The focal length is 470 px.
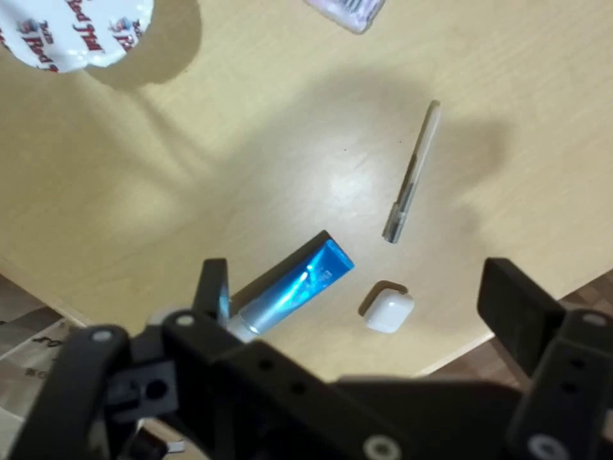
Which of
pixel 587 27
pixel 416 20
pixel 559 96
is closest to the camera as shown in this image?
pixel 416 20

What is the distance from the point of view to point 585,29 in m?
0.414

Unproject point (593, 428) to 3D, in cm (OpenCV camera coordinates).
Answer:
(4.5, 3.1, 7.7)

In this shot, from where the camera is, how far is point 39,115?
349 millimetres

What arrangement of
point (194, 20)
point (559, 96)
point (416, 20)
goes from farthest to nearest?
1. point (559, 96)
2. point (416, 20)
3. point (194, 20)

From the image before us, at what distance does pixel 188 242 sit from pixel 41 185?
0.442 feet

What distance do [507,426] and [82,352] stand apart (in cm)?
8.5

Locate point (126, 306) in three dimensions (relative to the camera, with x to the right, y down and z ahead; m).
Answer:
(-0.183, 0.078, 0.461)

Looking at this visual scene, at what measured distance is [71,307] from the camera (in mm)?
448

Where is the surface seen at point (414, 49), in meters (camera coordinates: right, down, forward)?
(0.087, -0.147, 0.390)

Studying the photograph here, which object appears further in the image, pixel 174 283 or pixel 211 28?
pixel 174 283

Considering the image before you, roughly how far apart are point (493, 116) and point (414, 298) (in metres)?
0.213

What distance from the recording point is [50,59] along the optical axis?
25.7 cm

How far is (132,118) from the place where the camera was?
36.6 cm

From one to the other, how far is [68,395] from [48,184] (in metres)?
0.348

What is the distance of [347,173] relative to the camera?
1.433 feet

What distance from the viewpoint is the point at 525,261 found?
0.549 metres

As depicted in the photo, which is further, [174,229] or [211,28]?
[174,229]

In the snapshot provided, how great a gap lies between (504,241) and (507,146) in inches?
4.53

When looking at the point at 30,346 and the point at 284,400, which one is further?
the point at 30,346

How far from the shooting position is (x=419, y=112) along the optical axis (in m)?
0.420

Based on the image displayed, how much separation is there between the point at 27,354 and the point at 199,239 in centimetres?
24.6

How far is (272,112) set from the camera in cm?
38.9
